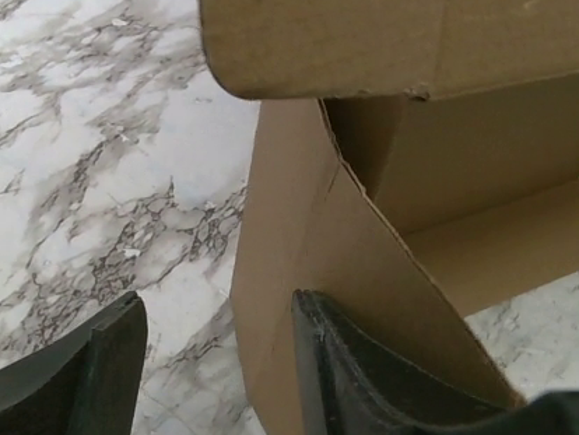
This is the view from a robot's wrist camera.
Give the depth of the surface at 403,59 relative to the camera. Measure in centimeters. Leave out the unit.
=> 9.7
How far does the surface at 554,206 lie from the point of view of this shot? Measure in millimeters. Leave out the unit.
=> 360
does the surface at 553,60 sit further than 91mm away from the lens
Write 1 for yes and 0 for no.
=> 1
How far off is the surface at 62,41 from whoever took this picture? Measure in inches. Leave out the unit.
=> 15.4
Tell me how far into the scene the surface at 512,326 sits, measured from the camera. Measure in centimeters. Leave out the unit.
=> 31.5
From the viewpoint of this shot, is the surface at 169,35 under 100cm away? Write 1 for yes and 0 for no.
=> 1
